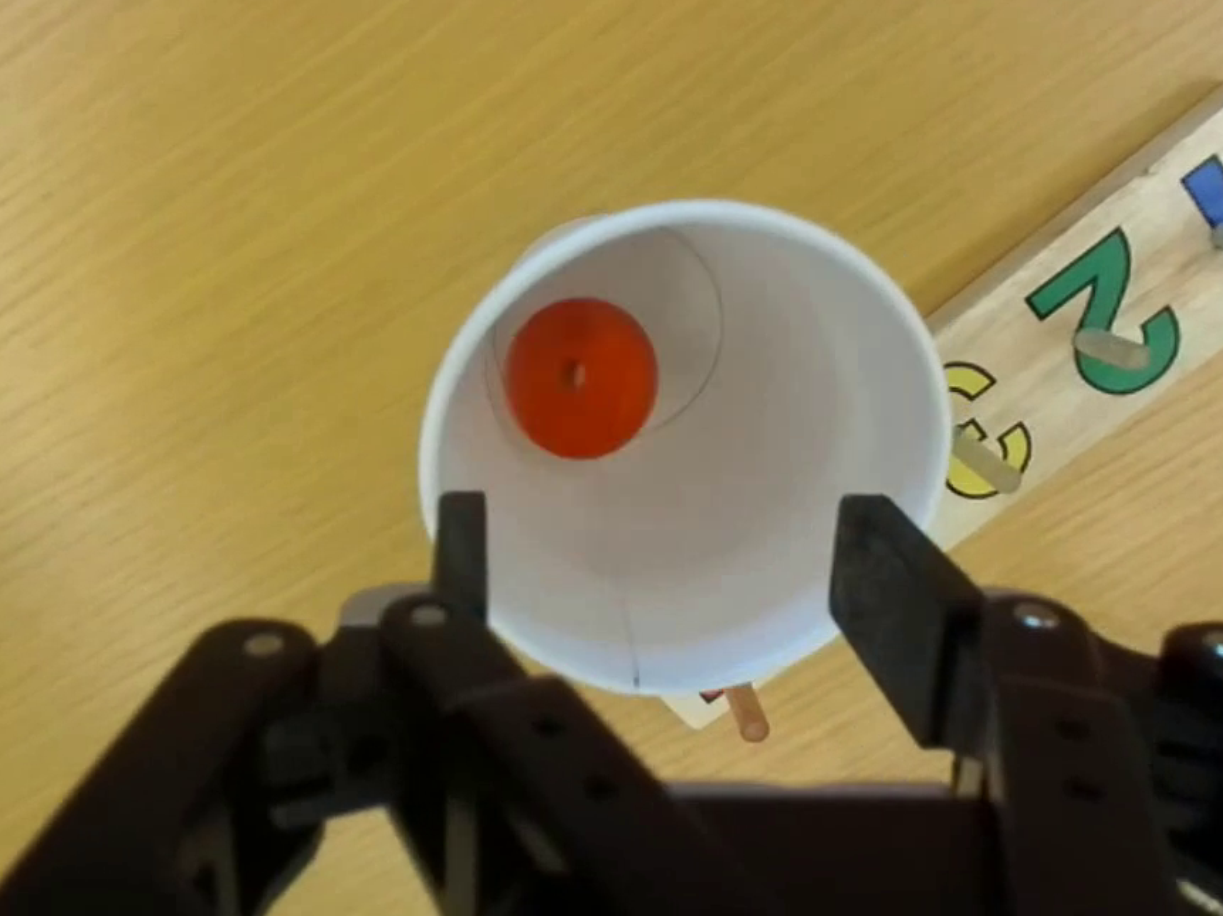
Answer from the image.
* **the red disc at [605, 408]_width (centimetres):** 4
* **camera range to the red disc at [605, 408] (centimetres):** 25
